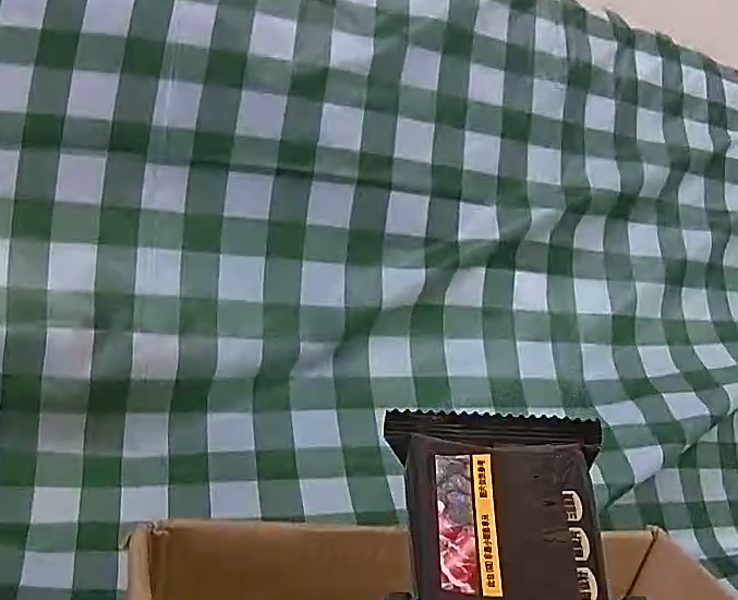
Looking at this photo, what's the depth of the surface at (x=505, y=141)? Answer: 66 cm
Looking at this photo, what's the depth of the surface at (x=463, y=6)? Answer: 64 cm
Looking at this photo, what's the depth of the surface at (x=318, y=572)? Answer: 35 cm
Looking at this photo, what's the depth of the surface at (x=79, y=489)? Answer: 52 cm
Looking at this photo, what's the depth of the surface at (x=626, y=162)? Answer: 71 cm
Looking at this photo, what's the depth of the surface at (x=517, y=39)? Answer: 66 cm
